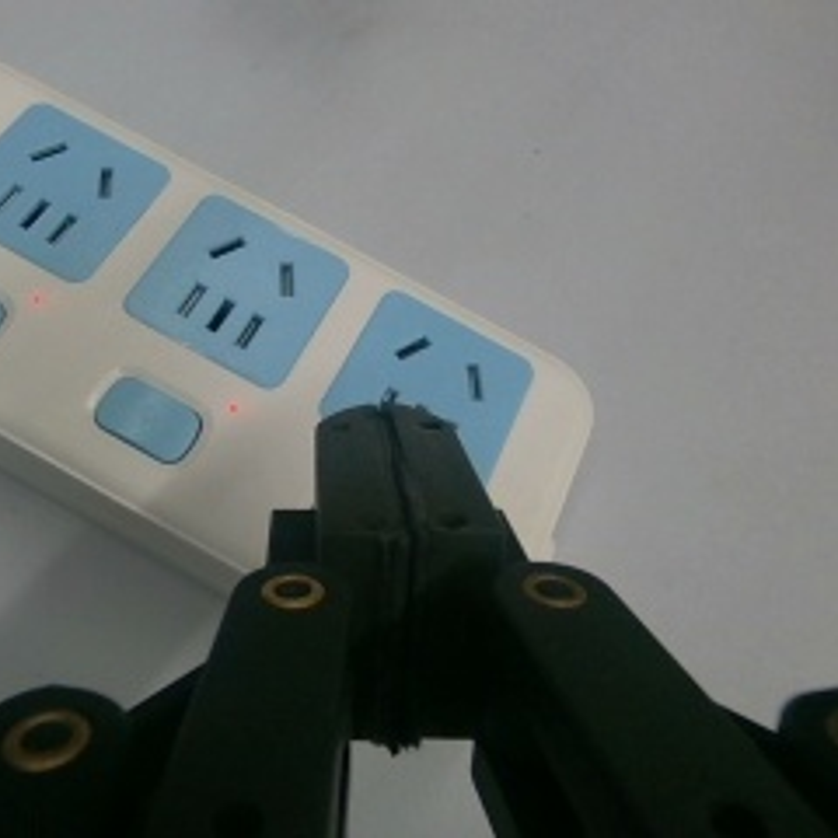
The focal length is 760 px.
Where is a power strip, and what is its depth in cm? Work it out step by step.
Location: (78, 302)
Edges: (61, 502), (232, 186)
Size in the image = √((232 − 61)² + (502 − 186)²) = 359 px
True size ≈ 7.4 cm
Depth = focal length × true size / size in the image = 760 × 7.4 / 359 = 15.7 cm
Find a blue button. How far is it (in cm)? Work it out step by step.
Location: (144, 417)
Edges: (107, 395), (192, 444)
Size in the image = √((192 − 107)² + (444 − 395)²) = 98 px
True size ≈ 1.8 cm
Depth = focal length × true size / size in the image = 760 × 1.8 / 98 = 14.0 cm
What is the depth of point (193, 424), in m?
0.137
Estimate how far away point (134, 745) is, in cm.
5.8
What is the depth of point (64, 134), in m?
0.157
